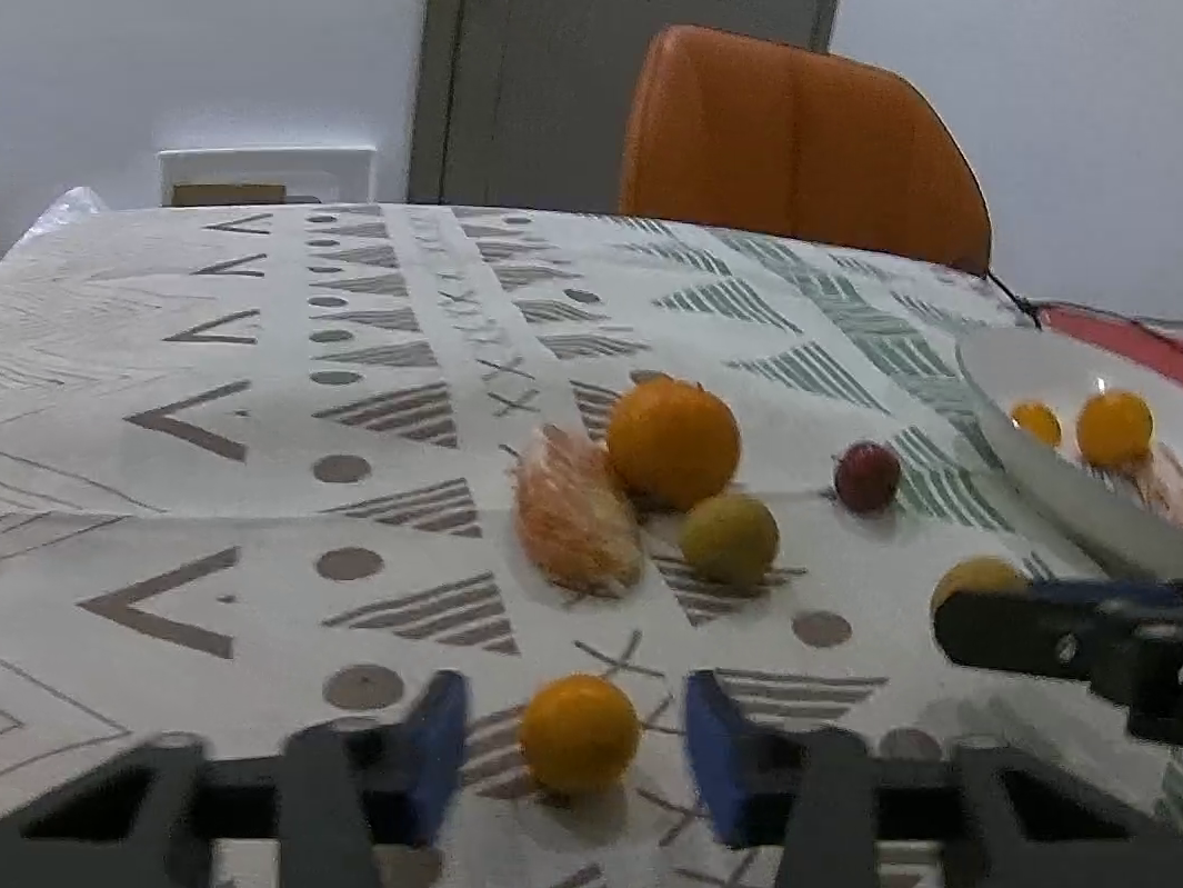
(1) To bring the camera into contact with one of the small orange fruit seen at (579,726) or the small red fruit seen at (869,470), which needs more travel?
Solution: The small red fruit.
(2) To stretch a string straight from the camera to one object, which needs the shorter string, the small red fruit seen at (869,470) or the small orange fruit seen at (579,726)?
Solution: The small orange fruit.
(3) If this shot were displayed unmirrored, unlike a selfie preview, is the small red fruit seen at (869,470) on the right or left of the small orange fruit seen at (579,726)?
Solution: Right.
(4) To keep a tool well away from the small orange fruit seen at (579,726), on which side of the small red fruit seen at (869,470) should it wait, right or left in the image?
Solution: Right.
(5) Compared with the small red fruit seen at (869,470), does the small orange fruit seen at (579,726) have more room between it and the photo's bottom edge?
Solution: No.
